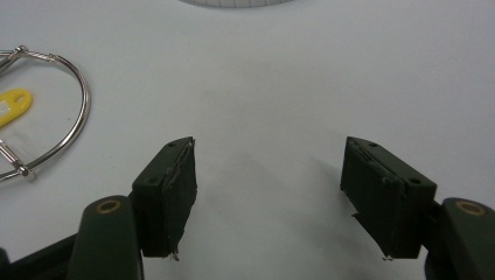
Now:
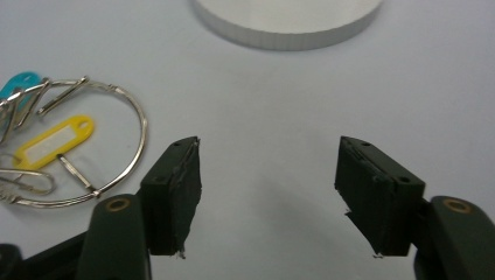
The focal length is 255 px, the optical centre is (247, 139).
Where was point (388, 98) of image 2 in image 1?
[362, 50]
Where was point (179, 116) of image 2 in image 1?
[125, 83]
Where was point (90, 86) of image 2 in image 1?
[31, 58]
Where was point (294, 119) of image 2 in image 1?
[253, 79]
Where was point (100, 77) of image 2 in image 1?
[44, 49]
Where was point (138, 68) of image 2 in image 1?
[85, 37]
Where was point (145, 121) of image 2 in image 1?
[87, 91]
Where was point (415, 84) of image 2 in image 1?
[394, 33]
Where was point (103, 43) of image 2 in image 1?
[50, 14]
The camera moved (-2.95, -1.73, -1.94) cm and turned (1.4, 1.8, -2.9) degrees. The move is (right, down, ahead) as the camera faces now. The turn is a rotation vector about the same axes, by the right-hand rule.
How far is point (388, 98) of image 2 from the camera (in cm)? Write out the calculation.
Match in image 1: (362, 50)
Lens distortion: small
Without the rotation = (362, 50) rotated by (-1.4, -1.8, 2.9) degrees = (356, 64)
Disparity in y = 64 - 98 = -34 px
Pixels from centre = 64 - 139 = -75 px
Depth = (focal length * move down - pixels from centre * move ahead) / disparity = (255 * (-1.73) - (-75) * (-1.94)) / (-34) = (-441.15 - 145.5) / (-34) = -586.65 / (-34) = 17.3 cm
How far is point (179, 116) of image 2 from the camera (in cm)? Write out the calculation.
Match in image 1: (125, 83)
Lens distortion: small
Without the rotation = (125, 83) rotated by (-1.4, -1.8, 2.9) degrees = (119, 82)
Disparity in x = 119 - 179 = -60 px
Pixels from centre = 119 - 247 = -128 px
Depth = (focal length * move right - pixels from centre * move ahead) / disparity = (255 * (-2.95) - (-128) * (-1.94)) / (-60) = (-752.25 - 248.32) / (-60) = -1000.57 / (-60) = 16.7 cm
